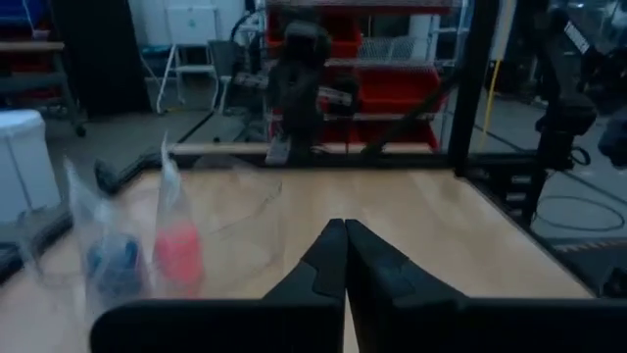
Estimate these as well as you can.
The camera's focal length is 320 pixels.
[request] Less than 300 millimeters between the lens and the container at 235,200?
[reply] No
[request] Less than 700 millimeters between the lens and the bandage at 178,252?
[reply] Yes
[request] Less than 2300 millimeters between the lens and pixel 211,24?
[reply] No
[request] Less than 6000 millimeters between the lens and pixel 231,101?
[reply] Yes
